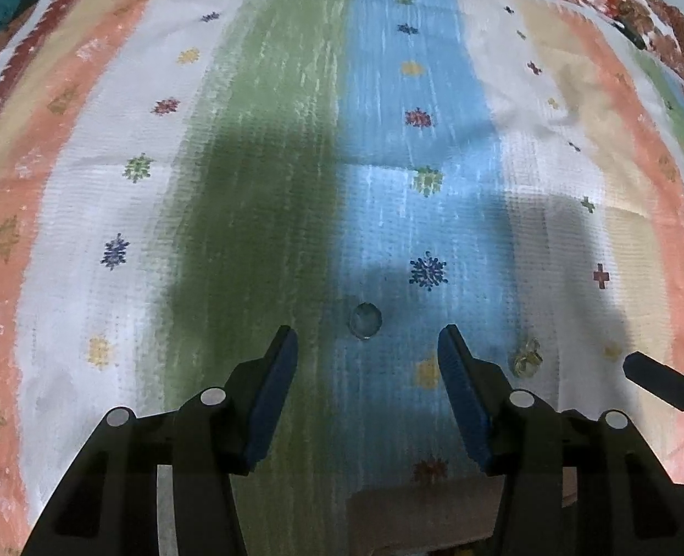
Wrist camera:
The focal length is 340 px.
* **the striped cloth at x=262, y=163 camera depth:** 19cm.
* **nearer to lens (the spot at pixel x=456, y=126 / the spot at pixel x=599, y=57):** The spot at pixel x=456, y=126.
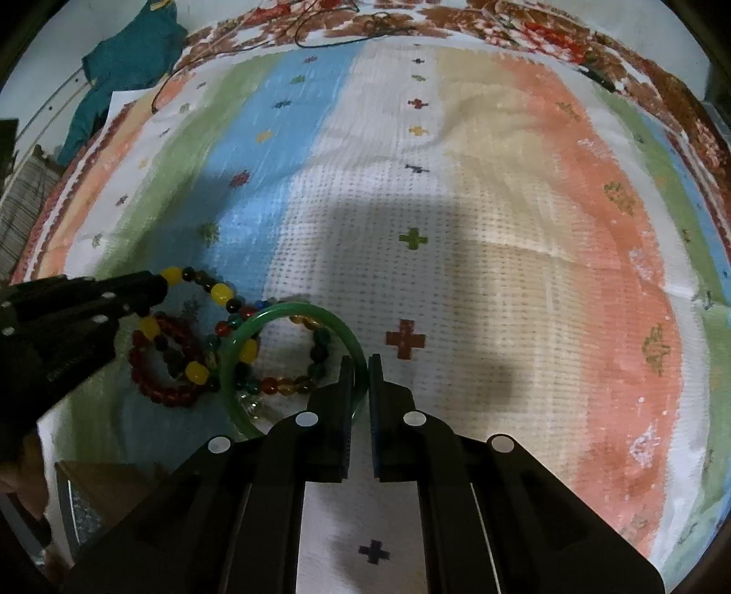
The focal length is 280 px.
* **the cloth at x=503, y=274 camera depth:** 14cm.
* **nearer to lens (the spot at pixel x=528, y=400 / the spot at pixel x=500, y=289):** The spot at pixel x=528, y=400.
